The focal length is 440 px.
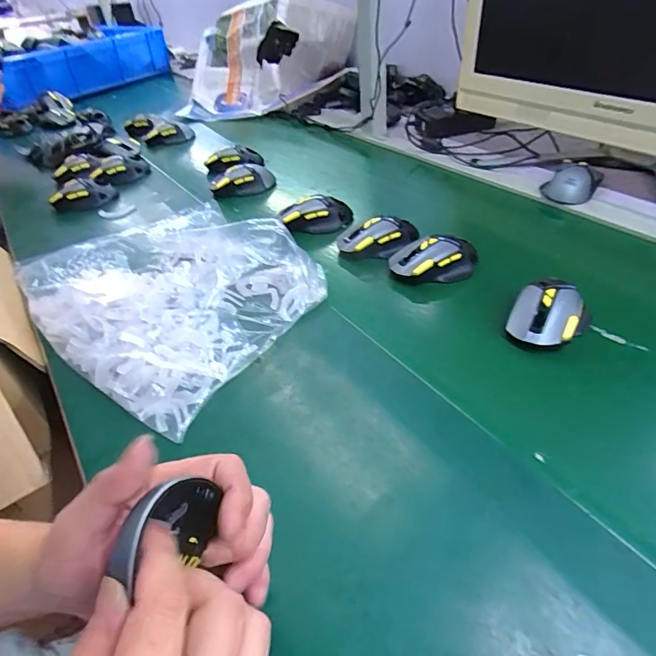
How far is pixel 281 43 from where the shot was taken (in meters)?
1.213

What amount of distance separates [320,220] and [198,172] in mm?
442

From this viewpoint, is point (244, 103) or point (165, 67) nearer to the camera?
point (244, 103)

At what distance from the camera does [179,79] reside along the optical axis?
1642 millimetres

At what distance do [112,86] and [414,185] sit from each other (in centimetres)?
132.5

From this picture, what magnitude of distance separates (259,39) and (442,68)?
526mm

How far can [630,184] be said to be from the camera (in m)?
0.732

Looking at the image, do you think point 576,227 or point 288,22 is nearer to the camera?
point 576,227

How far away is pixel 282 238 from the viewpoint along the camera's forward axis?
1.623ft

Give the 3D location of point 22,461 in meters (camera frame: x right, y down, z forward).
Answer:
(-0.291, 0.127, 0.414)

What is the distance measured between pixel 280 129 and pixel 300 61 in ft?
0.878

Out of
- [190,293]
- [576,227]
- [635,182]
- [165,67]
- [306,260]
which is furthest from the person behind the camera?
[165,67]

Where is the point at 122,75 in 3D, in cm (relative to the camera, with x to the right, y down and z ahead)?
(-72.8, -89.1, 157.2)

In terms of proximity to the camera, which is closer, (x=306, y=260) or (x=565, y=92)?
(x=306, y=260)

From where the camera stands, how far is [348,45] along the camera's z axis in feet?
3.878

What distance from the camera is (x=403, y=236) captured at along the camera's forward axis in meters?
0.604

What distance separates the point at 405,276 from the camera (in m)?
0.551

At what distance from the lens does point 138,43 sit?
69.06 inches

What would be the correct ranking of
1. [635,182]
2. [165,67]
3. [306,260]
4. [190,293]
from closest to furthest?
[306,260] < [190,293] < [635,182] < [165,67]

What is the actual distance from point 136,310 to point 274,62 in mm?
977

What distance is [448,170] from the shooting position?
2.683 feet

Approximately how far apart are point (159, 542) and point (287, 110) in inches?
46.09

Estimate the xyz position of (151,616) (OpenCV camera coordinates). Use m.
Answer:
(-0.069, 0.112, 0.169)
